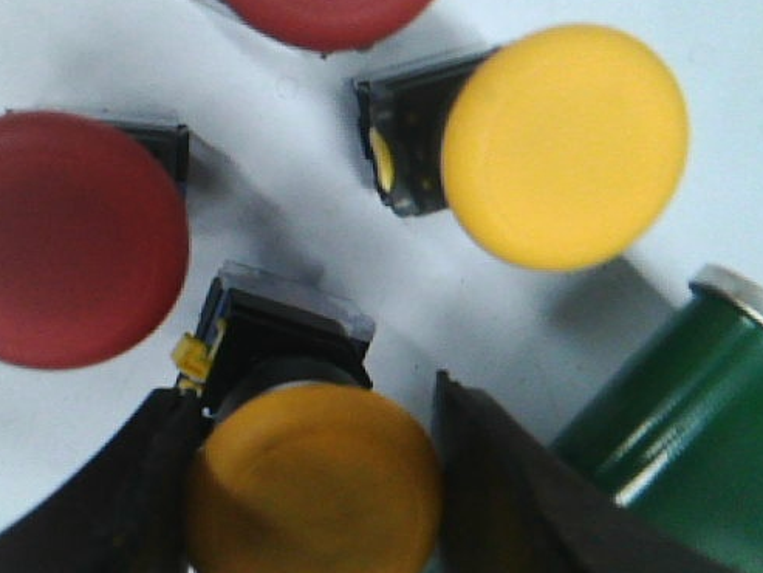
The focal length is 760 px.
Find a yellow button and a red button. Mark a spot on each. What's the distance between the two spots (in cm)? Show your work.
Yellow button: at (567, 130), depth: about 11.4 cm
Red button: at (48, 226), depth: about 10.5 cm
Difference in the image plane: about 7.6 cm
Depth difference = 11.4 - 10.5 = 0.9 cm
Total distance = sqrt(difference in the image plane^2 + depth difference^2) = sqrt(7.6^2 + 0.9^2) = 7.7 cm
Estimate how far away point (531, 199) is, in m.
0.116
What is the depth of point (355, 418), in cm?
10.6
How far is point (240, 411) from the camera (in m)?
0.108
